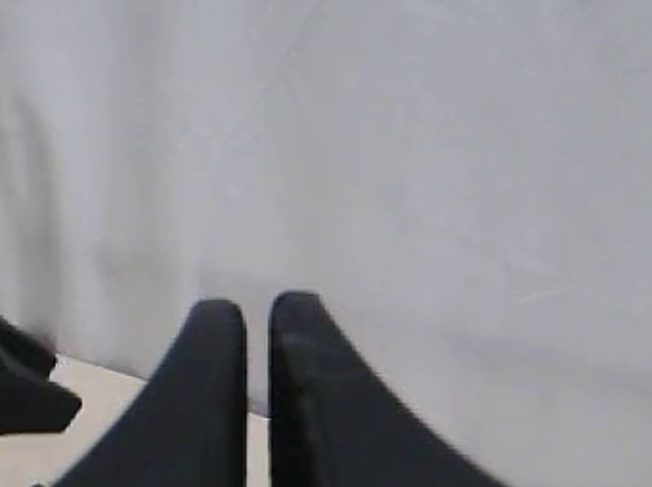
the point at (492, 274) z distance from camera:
73.5 cm
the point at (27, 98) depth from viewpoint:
81.5 cm
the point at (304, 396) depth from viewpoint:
9.1 cm
